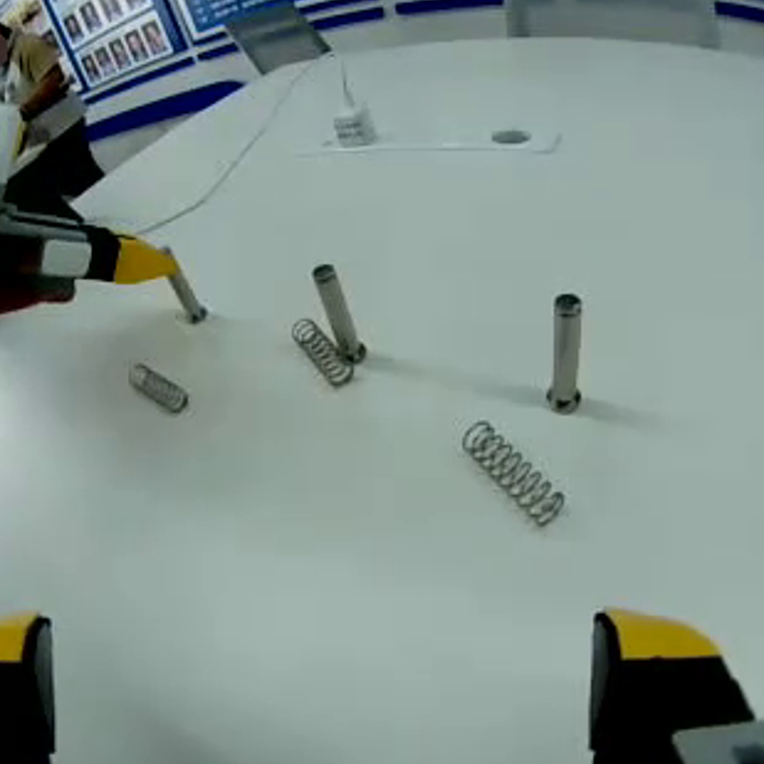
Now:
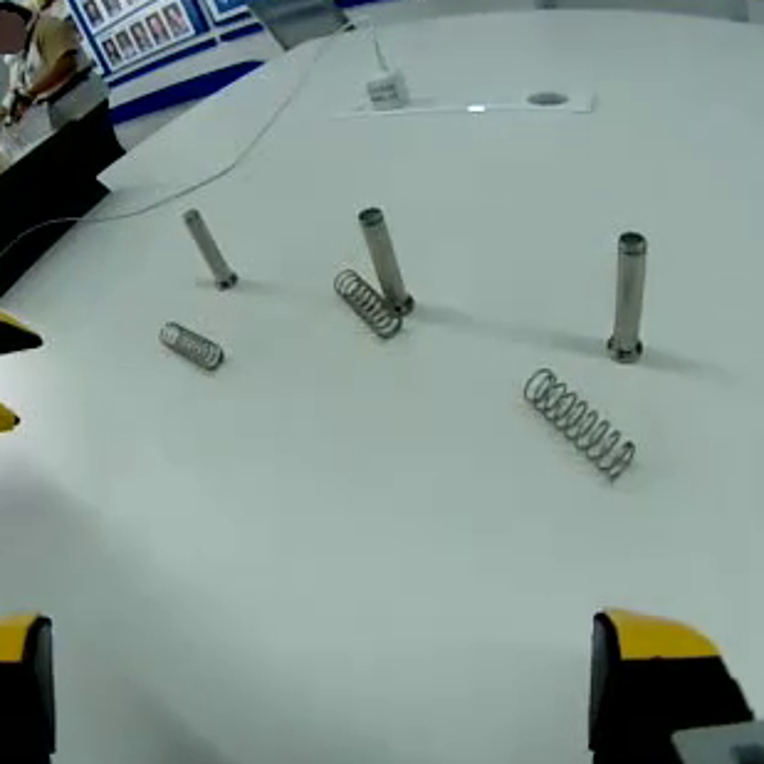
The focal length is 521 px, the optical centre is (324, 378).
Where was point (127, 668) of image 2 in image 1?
[98, 691]
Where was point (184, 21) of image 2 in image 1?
[162, 39]
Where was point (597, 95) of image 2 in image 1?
[560, 133]
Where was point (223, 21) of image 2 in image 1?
[201, 40]
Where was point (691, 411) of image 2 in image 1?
[623, 460]
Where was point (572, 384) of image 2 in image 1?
[508, 436]
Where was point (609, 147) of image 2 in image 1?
[566, 189]
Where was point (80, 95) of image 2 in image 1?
[57, 112]
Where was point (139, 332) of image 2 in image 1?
[109, 371]
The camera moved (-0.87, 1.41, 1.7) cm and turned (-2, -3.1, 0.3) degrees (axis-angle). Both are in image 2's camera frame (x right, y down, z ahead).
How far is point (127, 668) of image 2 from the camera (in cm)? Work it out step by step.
Match in image 1: (98, 691)
Lens distortion: too large to triangulate
Depth by eye ~ 17.4 cm
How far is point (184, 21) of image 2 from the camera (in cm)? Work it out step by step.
Match in image 1: (162, 39)
Lens distortion: too large to triangulate
Depth by eye ~ 242.9 cm
